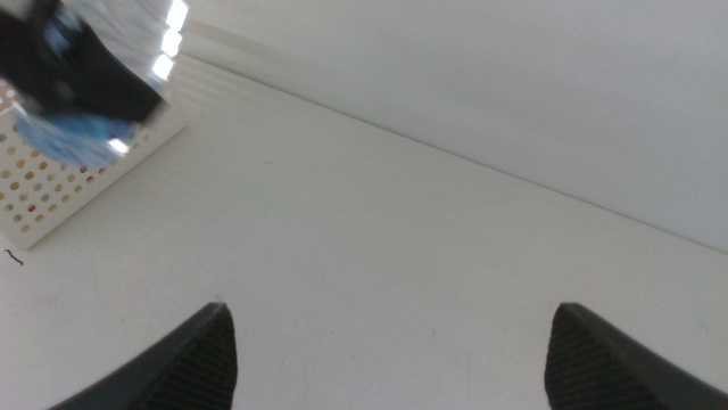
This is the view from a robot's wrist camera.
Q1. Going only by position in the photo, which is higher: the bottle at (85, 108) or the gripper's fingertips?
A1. the bottle at (85, 108)

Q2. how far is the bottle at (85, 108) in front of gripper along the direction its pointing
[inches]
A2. around 6.8 in

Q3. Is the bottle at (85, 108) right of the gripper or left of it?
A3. left

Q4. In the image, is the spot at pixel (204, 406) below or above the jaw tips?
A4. below

